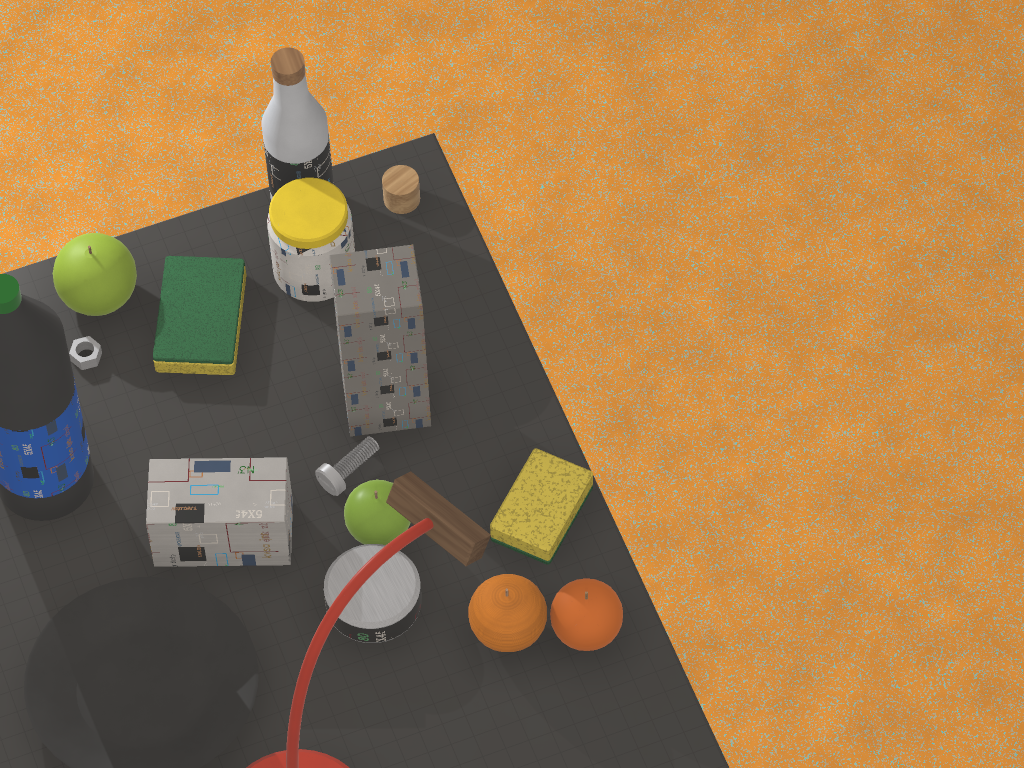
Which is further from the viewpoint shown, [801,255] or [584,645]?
[801,255]

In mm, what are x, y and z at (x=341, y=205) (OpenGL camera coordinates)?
(-155, 162, -3670)

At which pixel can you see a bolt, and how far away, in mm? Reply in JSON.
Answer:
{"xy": [345, 467], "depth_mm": 3617}

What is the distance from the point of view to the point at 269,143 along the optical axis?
367.0 centimetres

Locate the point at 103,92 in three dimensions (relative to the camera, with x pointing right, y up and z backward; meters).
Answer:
(-0.477, 0.341, -4.714)

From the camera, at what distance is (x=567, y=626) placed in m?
3.497

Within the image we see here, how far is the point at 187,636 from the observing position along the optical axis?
11.633 feet

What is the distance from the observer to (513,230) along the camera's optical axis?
4.599 metres

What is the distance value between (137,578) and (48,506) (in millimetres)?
110

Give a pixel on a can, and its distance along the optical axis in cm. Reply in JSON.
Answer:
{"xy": [377, 598], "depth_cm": 352.8}

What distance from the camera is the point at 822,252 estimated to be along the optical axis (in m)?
4.574

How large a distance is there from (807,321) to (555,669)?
108.8 centimetres

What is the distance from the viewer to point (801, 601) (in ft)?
14.222

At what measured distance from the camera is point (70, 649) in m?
3.536

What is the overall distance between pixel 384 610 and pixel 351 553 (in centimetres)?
6.5

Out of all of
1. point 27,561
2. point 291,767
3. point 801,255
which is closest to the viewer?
point 291,767

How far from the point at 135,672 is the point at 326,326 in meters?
0.394

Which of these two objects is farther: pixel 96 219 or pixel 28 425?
pixel 96 219

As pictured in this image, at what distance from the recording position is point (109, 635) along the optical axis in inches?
139.69
